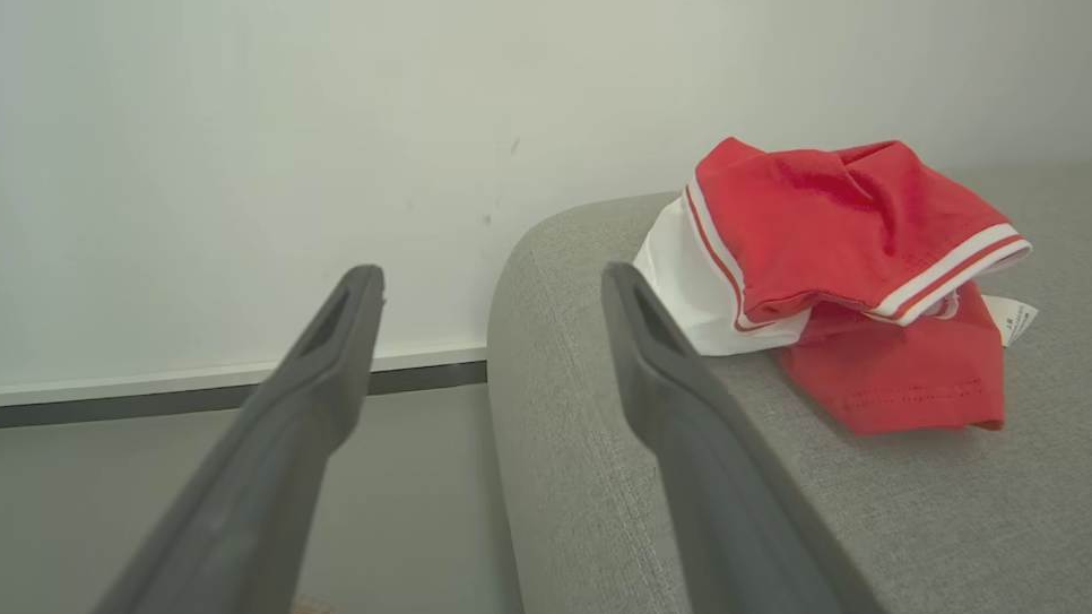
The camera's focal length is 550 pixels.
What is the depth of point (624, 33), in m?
0.577
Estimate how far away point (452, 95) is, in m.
0.585
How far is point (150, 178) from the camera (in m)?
0.586
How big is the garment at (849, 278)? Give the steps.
Physical span ≈ 12.9 cm
Endpoints: (796, 381), (914, 155)
Span in pixels = √((914 - 796)² + (381 - 155)²) = 255 px
